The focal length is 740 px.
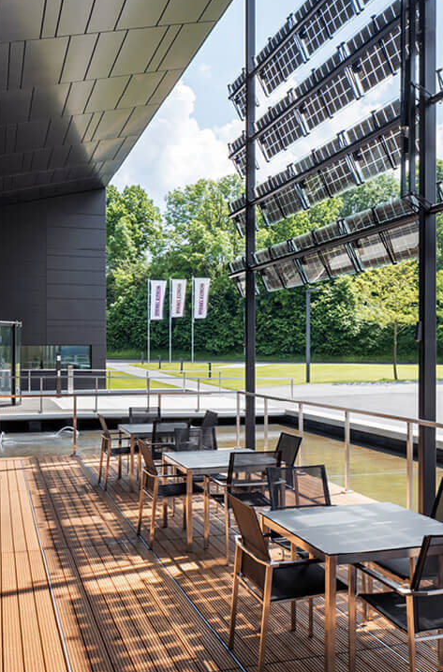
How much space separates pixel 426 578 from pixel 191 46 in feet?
35.9

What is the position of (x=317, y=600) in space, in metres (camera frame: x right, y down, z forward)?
(0.60, 1.64, 4.73)

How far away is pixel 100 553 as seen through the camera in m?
5.70

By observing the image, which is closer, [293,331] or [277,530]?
[277,530]

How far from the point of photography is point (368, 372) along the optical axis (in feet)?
137

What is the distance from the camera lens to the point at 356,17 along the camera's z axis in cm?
930

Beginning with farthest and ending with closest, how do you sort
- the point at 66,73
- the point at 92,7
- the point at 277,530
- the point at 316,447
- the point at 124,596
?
the point at 316,447 → the point at 66,73 → the point at 92,7 → the point at 124,596 → the point at 277,530

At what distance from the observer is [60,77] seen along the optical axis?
36.7 feet

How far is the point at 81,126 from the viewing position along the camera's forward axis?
14.7m

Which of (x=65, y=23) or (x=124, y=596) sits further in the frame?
(x=65, y=23)

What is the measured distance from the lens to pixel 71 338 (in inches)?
912

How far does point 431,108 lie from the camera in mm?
6672

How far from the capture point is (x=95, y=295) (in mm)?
23458

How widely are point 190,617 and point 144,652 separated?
548 millimetres

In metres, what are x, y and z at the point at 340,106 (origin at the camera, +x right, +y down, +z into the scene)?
(1.63, -3.14, 9.89)

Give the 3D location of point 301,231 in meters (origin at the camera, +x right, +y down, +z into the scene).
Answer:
(5.56, -7.28, 51.18)

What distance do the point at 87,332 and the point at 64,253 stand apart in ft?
8.51

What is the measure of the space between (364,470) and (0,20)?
8.28 m

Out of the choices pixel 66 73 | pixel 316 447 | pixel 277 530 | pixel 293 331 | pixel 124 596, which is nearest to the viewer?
pixel 277 530

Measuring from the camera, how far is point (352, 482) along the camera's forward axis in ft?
34.8

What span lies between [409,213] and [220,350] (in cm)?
4379

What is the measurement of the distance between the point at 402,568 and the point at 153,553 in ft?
7.73

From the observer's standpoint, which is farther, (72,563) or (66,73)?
(66,73)
